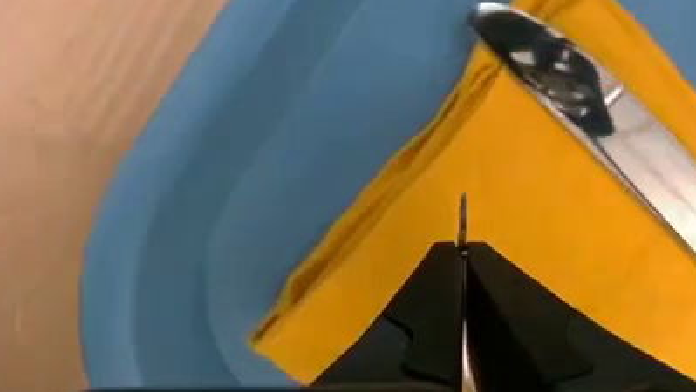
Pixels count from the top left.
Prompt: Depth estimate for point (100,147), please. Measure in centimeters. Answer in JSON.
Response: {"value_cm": 11.7}

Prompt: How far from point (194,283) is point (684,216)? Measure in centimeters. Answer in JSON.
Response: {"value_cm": 11.3}

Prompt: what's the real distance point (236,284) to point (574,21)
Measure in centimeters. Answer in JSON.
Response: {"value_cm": 9.2}

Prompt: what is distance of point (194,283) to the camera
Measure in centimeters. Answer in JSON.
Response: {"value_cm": 12.2}

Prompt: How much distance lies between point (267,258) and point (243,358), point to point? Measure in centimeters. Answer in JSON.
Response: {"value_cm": 2.3}

